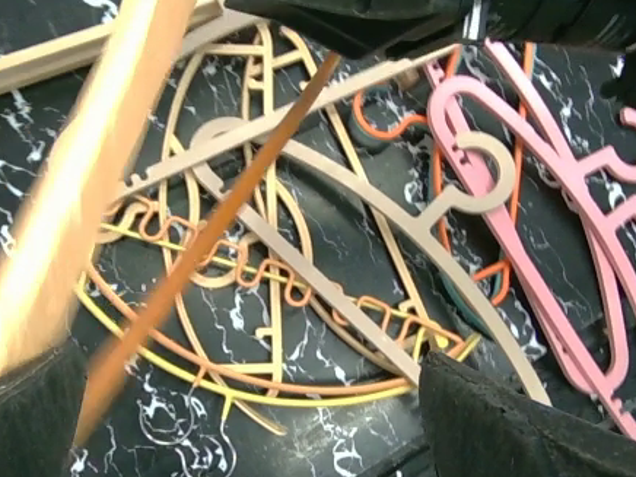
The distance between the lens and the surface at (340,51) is thirty-two centimetres.
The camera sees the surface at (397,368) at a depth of fifty-one centimetres.
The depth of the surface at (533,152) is sixty centimetres.
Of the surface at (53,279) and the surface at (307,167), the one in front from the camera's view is the surface at (53,279).
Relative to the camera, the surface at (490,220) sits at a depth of fifty-seven centimetres.
